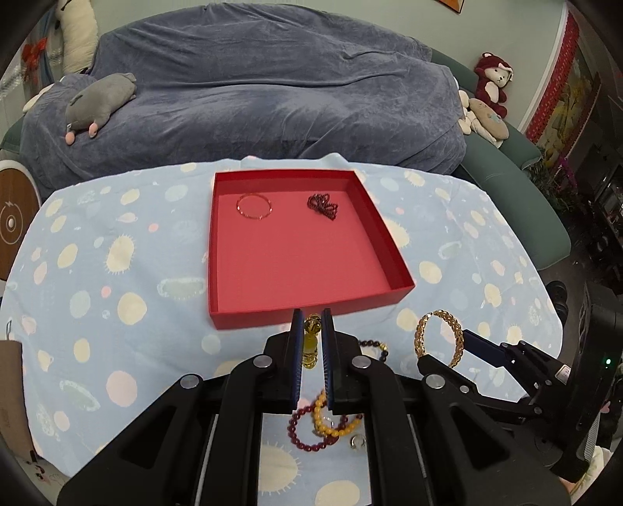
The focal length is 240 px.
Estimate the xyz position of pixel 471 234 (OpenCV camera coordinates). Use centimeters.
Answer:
(36.0, -4.2, 45.6)

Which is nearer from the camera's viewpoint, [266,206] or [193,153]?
[266,206]

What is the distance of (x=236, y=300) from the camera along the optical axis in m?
0.278

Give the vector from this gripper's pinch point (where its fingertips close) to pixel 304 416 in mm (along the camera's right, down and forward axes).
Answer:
(-8, 138, 81)

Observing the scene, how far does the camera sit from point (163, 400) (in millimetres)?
51

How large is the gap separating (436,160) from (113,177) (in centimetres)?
129.7

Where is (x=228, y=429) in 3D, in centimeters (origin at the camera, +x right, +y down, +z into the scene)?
(-2.1, 4.4, 4.5)

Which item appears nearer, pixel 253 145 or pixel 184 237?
pixel 184 237

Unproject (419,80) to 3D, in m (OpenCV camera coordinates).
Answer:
(0.613, -0.984, 1.006)

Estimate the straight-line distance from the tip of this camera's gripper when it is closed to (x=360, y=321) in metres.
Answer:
0.180

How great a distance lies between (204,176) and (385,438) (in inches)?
18.37

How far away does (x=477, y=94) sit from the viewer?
4.443ft

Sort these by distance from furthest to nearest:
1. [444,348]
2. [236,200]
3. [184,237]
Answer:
1. [236,200]
2. [184,237]
3. [444,348]

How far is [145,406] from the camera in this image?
0.174m

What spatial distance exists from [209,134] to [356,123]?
1.882ft

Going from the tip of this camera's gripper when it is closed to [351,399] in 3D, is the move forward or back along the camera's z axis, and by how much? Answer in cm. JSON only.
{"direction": "back", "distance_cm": 6.7}

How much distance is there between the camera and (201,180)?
1.313 ft

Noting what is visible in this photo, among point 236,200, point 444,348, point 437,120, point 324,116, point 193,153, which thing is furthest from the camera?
point 437,120

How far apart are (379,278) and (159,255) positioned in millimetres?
320

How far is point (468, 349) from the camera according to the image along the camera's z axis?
0.572 ft

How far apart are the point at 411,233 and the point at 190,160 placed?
790mm

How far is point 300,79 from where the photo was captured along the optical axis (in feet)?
3.177

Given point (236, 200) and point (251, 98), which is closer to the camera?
point (236, 200)

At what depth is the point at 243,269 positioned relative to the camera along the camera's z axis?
1.006ft

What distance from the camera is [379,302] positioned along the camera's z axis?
0.288 m

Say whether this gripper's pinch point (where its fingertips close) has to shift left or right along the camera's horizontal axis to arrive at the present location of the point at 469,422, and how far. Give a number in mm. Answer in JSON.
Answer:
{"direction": "right", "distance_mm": 45}

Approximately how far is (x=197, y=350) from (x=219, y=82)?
118.0 centimetres
